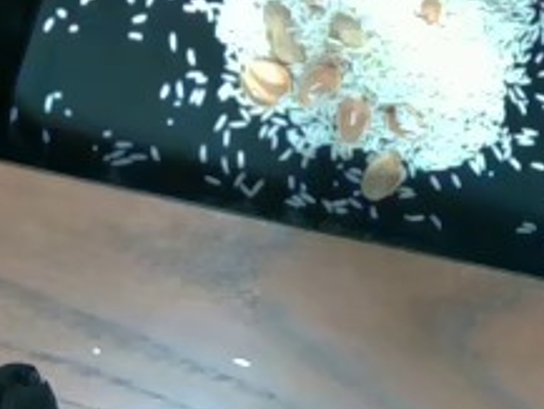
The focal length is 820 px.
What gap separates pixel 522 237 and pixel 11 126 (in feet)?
0.66

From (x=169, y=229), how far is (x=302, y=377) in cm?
7.6

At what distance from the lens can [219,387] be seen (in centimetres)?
32.2

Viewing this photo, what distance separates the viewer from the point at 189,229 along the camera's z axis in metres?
0.33

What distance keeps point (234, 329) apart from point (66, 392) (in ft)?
0.21

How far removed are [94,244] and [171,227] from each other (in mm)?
29

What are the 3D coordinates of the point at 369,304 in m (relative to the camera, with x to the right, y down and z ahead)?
(0.039, 0.039, 0.320)

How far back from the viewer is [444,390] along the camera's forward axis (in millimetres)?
317

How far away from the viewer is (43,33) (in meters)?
0.33

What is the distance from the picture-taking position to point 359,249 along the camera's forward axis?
0.32 m

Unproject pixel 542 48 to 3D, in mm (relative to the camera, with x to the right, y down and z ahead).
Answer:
(111, -63, 318)

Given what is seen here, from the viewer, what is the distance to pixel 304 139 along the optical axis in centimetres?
32.1

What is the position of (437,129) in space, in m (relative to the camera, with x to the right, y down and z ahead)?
(0.066, -0.030, 0.317)

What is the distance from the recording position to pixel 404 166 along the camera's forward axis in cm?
31.8

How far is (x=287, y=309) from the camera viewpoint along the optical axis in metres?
0.32

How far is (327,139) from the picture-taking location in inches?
12.61

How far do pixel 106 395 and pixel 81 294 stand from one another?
0.124 ft

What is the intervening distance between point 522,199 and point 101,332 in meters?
0.17
